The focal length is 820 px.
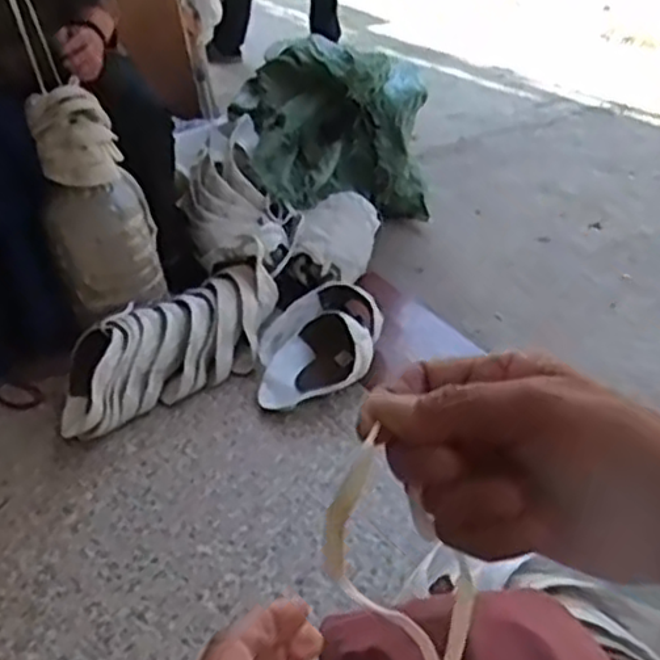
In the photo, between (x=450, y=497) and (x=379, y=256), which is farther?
(x=379, y=256)

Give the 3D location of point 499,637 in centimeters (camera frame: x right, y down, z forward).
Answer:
(9.5, 17.3, 46.8)

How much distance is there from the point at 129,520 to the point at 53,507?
0.138 m

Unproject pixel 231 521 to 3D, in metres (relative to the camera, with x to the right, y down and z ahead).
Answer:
(-0.139, 0.270, 1.168)

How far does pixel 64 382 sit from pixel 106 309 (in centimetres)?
15.3

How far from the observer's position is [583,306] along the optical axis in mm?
1572

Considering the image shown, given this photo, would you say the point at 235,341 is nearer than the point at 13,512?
No

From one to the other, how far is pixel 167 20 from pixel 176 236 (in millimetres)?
1013

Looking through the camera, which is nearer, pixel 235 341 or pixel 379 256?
pixel 235 341

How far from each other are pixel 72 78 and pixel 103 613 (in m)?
0.919

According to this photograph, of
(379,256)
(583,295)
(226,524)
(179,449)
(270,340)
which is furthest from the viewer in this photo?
(379,256)

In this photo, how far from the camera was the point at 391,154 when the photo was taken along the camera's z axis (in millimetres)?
1862

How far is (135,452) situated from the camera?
1.323 metres

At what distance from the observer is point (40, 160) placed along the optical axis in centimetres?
141.6

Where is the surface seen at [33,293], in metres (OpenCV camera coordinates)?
(-0.549, -0.068, 1.522)

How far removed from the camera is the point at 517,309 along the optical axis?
1.554 m

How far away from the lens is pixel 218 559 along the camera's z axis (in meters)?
1.114

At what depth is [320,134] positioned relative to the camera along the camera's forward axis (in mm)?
1834

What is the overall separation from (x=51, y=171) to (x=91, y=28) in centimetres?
34.2

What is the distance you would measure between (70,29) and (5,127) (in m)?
0.227

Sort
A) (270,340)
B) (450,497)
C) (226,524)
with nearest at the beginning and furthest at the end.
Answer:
(450,497) → (226,524) → (270,340)

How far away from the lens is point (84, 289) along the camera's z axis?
150.4 centimetres

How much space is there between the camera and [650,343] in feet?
4.909
